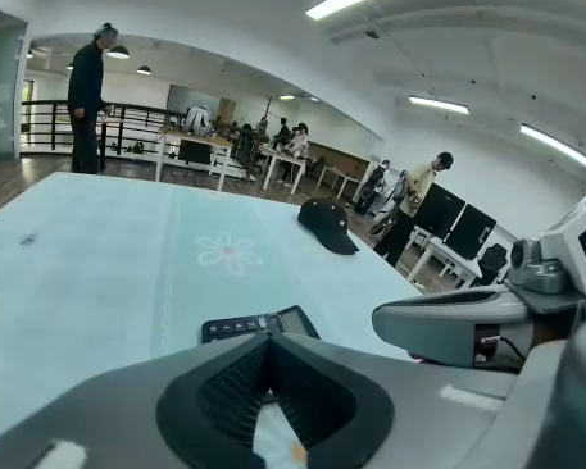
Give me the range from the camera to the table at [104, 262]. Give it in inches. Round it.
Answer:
9 inches
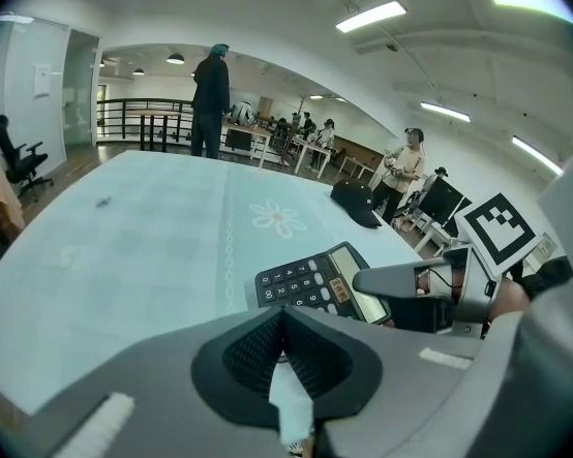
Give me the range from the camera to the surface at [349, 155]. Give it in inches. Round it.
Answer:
220 inches
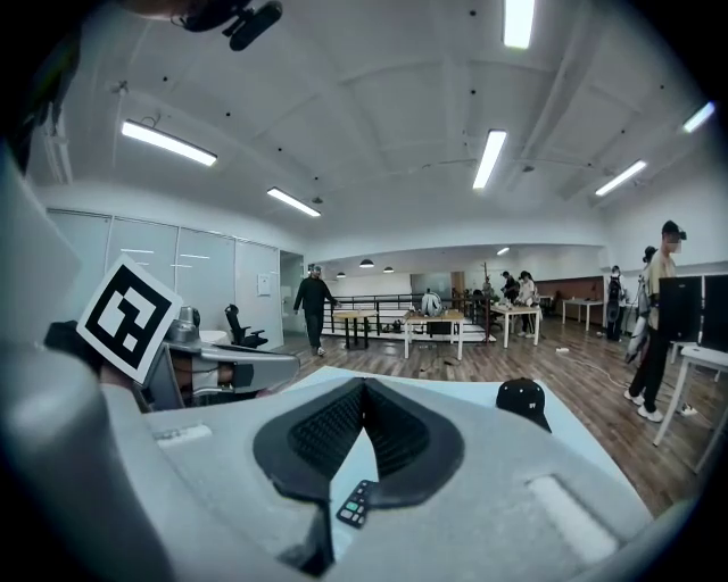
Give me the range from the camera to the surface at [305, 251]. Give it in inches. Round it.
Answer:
173 inches
